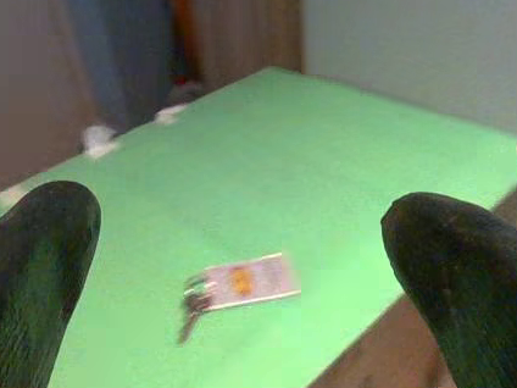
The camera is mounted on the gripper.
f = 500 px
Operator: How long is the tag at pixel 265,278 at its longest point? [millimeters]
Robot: Estimated 85 mm.
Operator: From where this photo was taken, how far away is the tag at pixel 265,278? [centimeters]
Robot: The camera is 47.2 cm from the tag at pixel 265,278.
